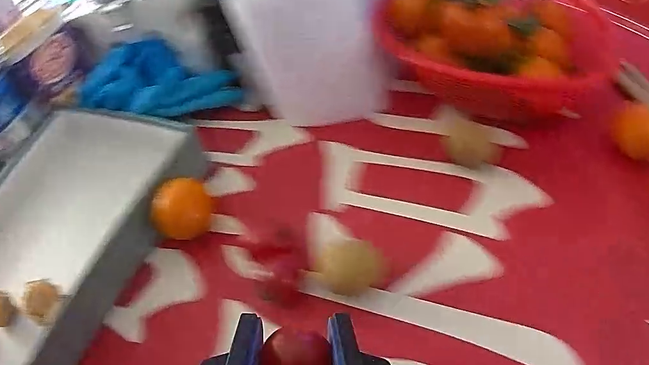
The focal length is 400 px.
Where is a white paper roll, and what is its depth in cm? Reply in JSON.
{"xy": [296, 9], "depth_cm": 19.0}
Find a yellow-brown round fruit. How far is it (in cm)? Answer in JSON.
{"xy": [350, 267], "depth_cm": 16.7}
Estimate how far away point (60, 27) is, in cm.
28.8
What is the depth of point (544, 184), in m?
0.18
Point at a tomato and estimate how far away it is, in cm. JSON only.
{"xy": [293, 356], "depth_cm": 10.1}
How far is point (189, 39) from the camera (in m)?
0.27
